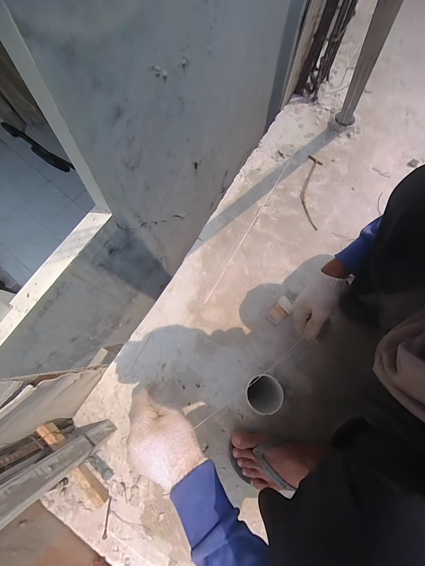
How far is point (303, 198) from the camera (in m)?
0.735
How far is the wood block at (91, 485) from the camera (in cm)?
43.5
